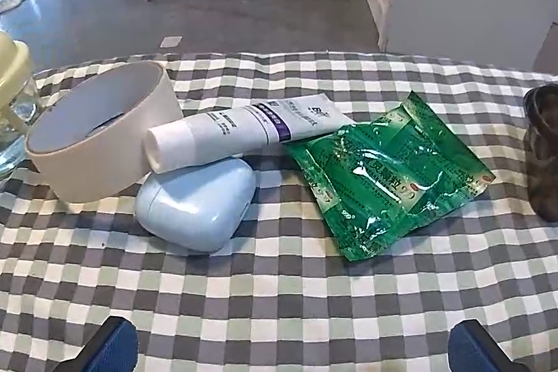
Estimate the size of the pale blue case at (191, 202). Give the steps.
Real span ~ 3.8 cm
Edges: (172, 243), (210, 164)
Apparent span = sqrt((210 - 172)**2 + (243 - 164)**2) = 88 px
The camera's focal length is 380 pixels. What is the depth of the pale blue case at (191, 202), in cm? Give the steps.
Distance = focal length * real span / apparent span = 380 * 3.8 / 88 = 16.4 cm
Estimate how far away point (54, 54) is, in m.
1.228
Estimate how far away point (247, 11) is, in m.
1.347
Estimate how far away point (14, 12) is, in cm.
159.2
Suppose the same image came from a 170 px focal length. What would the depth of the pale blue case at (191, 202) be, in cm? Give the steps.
Distance = focal length * real span / apparent span = 170 * 3.8 / 88 = 7.3 cm
